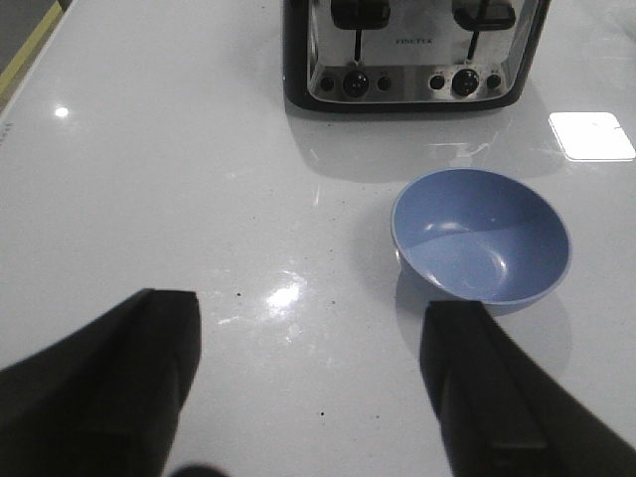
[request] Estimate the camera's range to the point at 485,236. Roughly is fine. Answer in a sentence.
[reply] It's roughly 43 cm from the lens.
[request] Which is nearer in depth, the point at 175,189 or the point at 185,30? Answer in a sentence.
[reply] The point at 175,189 is closer to the camera.
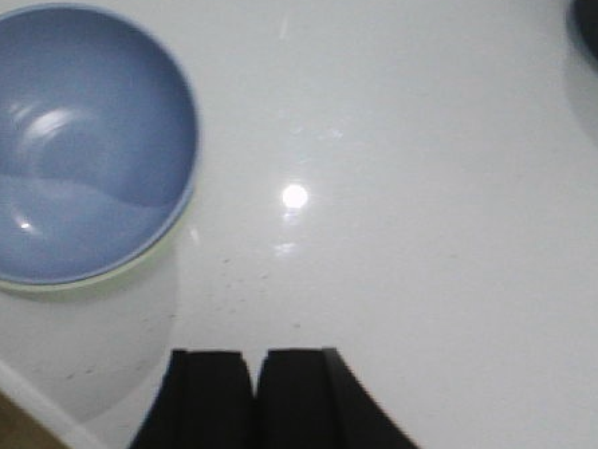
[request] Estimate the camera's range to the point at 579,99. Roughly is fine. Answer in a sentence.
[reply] It's roughly 46 cm from the lens.
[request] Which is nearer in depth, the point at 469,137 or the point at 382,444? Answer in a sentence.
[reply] The point at 382,444 is closer to the camera.
